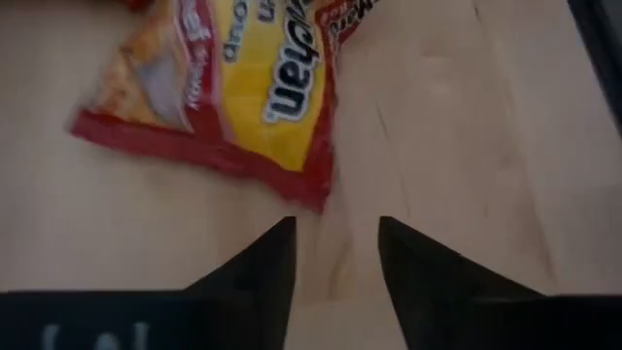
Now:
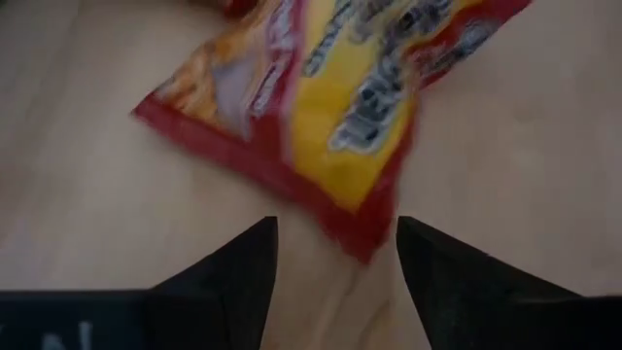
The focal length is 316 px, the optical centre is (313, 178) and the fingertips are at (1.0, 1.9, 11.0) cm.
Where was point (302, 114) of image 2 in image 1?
[232, 97]
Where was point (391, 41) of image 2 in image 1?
[299, 8]
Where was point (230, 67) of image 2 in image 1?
[153, 65]
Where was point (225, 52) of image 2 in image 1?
[144, 51]
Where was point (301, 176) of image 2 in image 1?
[247, 153]
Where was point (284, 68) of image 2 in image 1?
[205, 57]
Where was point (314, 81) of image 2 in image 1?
[236, 65]
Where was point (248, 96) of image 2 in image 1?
[179, 90]
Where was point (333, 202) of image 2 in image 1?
[280, 168]
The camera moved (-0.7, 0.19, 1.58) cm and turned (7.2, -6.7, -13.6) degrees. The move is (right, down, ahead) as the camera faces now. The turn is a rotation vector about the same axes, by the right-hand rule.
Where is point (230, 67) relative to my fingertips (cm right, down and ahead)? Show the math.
In image 1: (153, 65)
Lens distortion: small
Without the rotation = (153, 65) rotated by (-7.2, 6.7, 13.6) degrees = (226, 85)
Shift in y = 85 − 67 = 18 px
Pixels from centre = 85 − 178 = -93 px
Depth = (focal length × move down − pixels from centre × move ahead) / shift = (316 × 0.19 − (-93) × 1.58) / 18 = (60.04 − (-146.94)) / 18 = 206.98 / 18 = 11.5 cm
Right of the camera = (x − centre x) × depth / focal length = (230 − 313) × 11.5 / 316 = -3.0 cm
Down from the camera = (y − centre y) × depth / focal length = (67 − 178) × 11.5 / 316 = -4.0 cm
From the fingertips = (right, down, depth) − fingertips = (-3.0, -4.0, 11.5) − (1.0, 1.9, 11.0) = (-4.0, -5.9, 0.5) cm
If I closed now, would that point be between the fingertips? no
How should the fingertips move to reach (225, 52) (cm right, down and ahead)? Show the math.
In image 1: (144, 51)
Lens distortion: small, but there's too little parallax to triangulate reliably
Depth ≈ 11.8 cm
Right of the camera = (x − centre x) × depth / focal length = (225 − 313) × 11.8 / 316 = -3.3 cm
Down from the camera = (y − centre y) × depth / focal length = (52 − 178) × 11.8 / 316 = -4.7 cm
From the fingertips = (right, down, depth) − fingertips = (-3.3, -4.7, 11.8) − (1.0, 1.9, 11.0) = (-4.3, -6.6, 0.8) cm
If I closed now, would that point be between the fingertips? no
